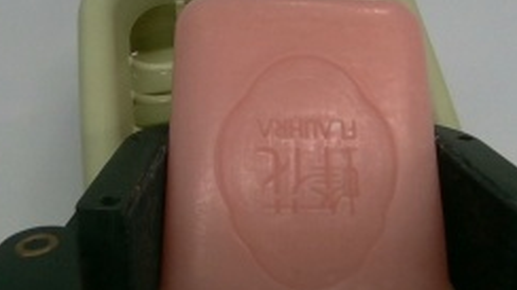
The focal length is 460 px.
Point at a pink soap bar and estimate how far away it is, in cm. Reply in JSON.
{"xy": [306, 288], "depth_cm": 6.8}
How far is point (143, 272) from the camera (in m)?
0.070
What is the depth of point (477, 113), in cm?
14.3
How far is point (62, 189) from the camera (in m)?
0.129
